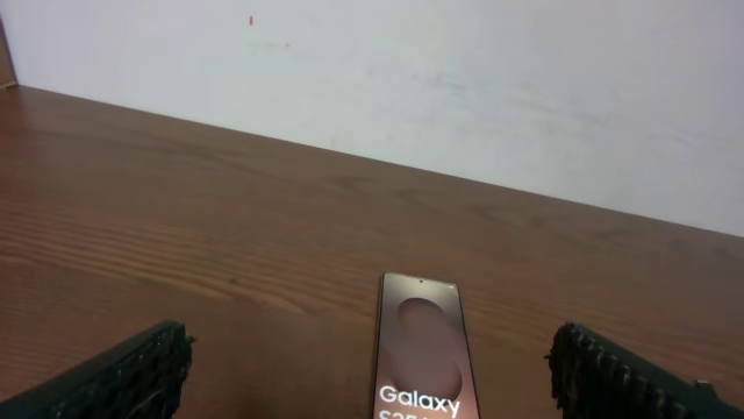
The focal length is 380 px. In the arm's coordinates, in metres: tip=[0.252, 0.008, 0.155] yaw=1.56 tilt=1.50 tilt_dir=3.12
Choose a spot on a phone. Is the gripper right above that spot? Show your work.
Phone: pixel (419, 348)
Going straight down, the gripper lands: below the picture
Gap right in the picture ≈ 0.070 m
Gap up in the picture ≈ 0.136 m
Picture right, in the arm's axes = (cos(yaw), sin(yaw)) = (cos(1.56), sin(1.56)) = (0.011, 1.000)
Picture up, in the arm's axes = (-sin(yaw), cos(yaw)) = (-1.000, 0.011)
Move = gap right × picture right + gap up × picture up = 0.070 × (0.011, 1.000) + 0.136 × (-1.000, 0.011) = (-0.135, 0.071) m
Target = tip + move = (0.252, 0.008) + (-0.135, 0.071) = (0.117, 0.079) m
Distance to move = √((-0.135)² + 0.071²) = 0.153 m
Lined up (within 0.02 m)? 0.153 ≥ 0.02, so no
